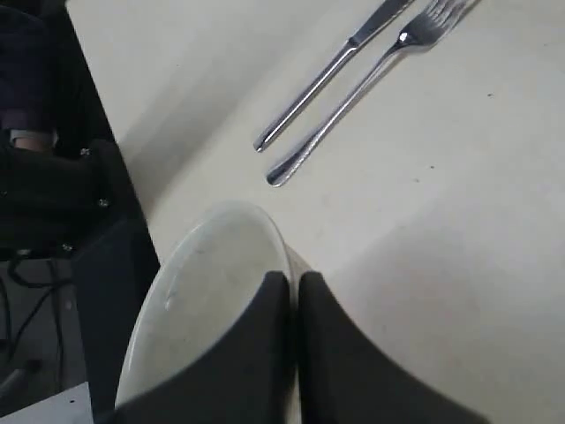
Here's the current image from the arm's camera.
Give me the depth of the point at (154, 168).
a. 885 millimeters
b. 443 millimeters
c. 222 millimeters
b.

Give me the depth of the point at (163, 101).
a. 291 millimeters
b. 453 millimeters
b.

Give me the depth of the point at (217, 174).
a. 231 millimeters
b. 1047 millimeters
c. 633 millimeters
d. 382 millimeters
d.

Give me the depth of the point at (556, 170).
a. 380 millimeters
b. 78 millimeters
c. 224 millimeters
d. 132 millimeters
c.

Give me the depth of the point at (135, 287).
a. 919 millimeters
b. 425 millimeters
b.

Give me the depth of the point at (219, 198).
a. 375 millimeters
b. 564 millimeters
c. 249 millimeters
a.

